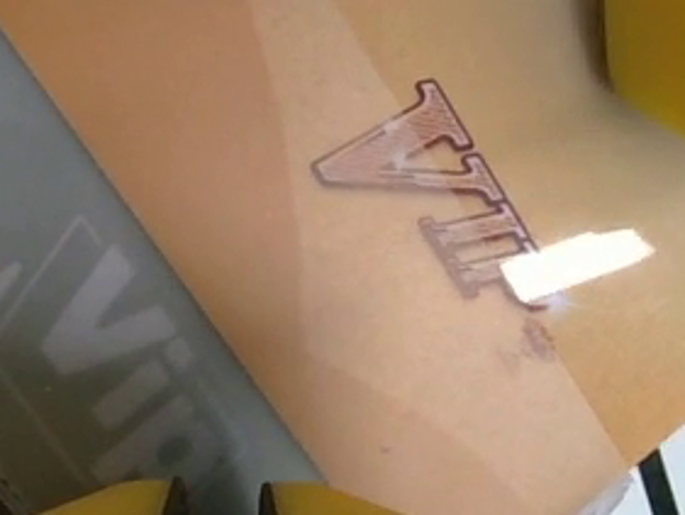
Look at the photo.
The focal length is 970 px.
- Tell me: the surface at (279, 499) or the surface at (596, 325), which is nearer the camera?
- The surface at (279, 499)
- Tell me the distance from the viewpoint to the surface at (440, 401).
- Roughly 10.4 centimetres
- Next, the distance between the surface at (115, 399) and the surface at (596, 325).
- Roughly 5.1 centimetres
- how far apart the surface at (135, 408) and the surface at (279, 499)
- Roughly 1.6 centimetres
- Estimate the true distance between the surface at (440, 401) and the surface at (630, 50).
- Roughly 4.0 centimetres
